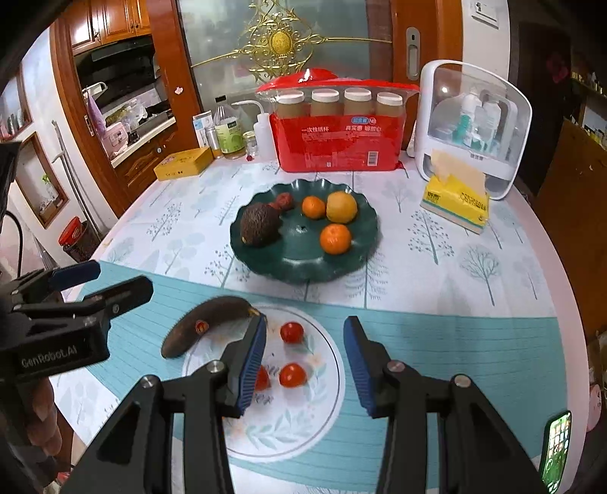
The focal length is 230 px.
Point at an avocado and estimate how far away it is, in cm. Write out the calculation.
Position in the image: (260, 224)
Opposite edges: (256, 246), (263, 203)
Size in the image = √((263 - 256)² + (246 - 203)²) = 44 px
True size ≈ 6.6 cm
Depth = focal length × true size / size in the image = 230 × 6.6 / 44 = 34.5 cm
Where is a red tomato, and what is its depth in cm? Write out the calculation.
Position in the image: (291, 331)
Opposite edges: (280, 332), (304, 332)
Size in the image = 304 - 280 = 24 px
True size ≈ 2.8 cm
Depth = focal length × true size / size in the image = 230 × 2.8 / 24 = 26.8 cm
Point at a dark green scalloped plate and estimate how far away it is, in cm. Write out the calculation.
Position in the image: (296, 258)
Opposite edges: (230, 232), (377, 230)
Size in the image = √((377 - 230)² + (232 - 230)²) = 147 px
True size ≈ 23.7 cm
Depth = focal length × true size / size in the image = 230 × 23.7 / 147 = 37.1 cm
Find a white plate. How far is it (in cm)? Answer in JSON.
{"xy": [283, 422], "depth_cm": 20.8}
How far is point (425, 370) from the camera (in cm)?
22.6
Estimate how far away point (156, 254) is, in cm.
39.5
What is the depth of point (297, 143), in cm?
44.5
